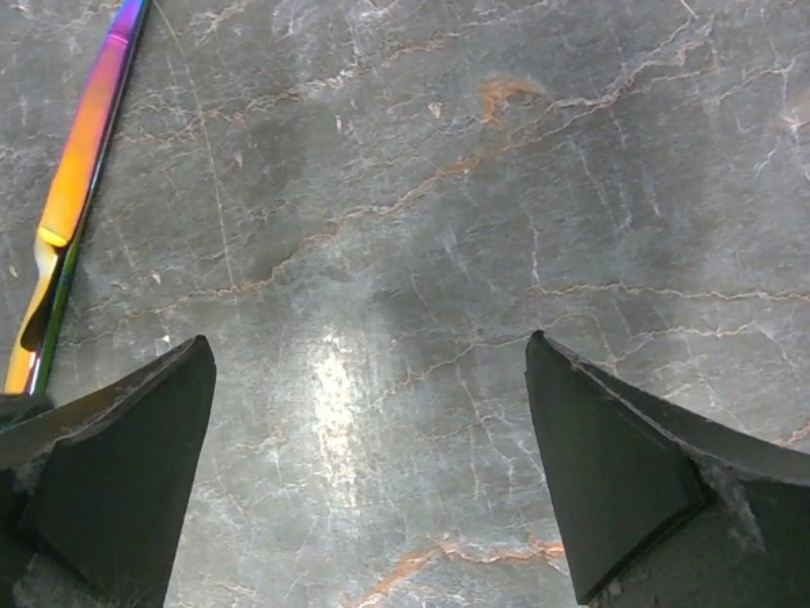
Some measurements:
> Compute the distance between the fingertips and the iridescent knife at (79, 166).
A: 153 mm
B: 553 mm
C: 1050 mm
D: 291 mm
A
